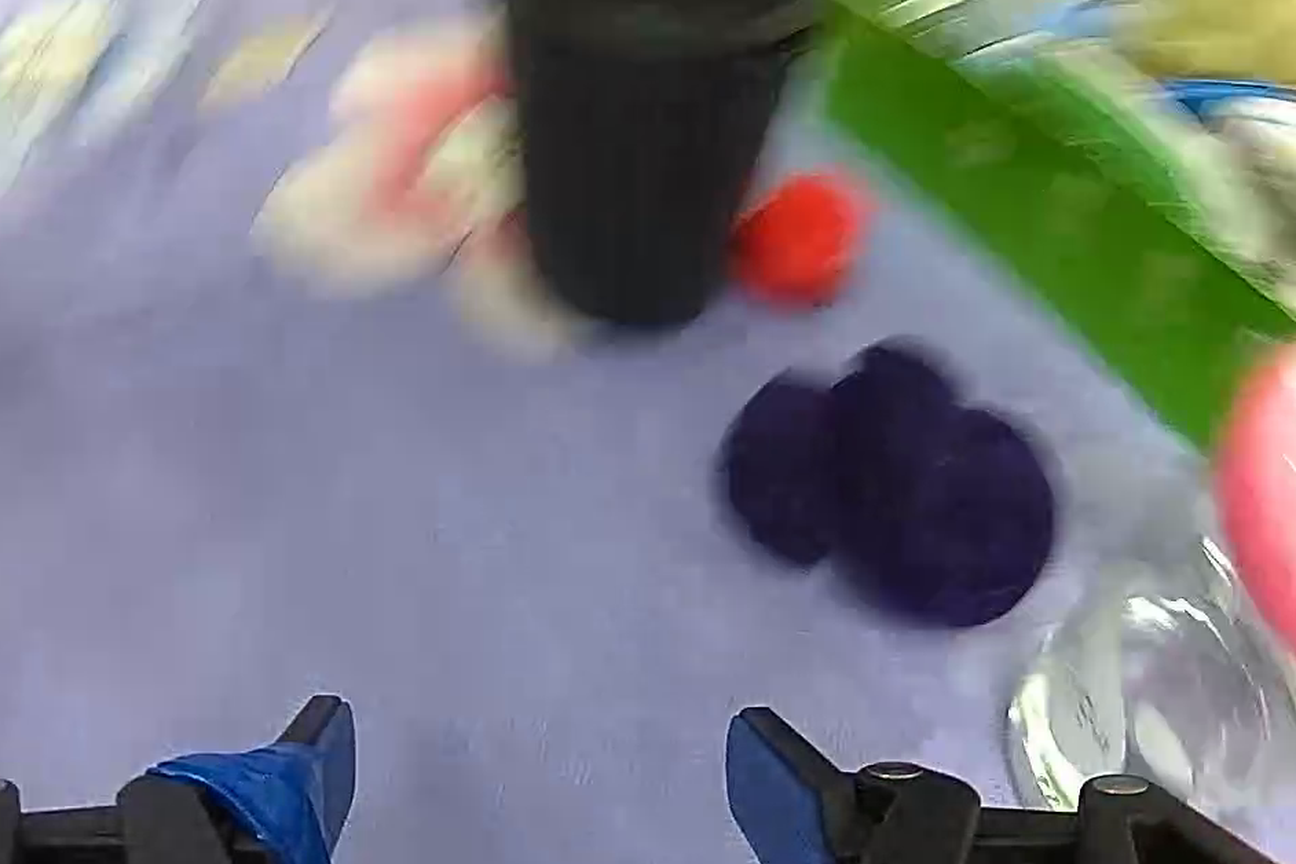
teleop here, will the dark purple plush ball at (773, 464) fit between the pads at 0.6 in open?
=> No.
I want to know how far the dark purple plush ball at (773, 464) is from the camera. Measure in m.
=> 0.256 m.
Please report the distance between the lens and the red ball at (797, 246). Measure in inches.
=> 11.4 in.
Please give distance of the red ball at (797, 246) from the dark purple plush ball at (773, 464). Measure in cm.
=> 7.4 cm.
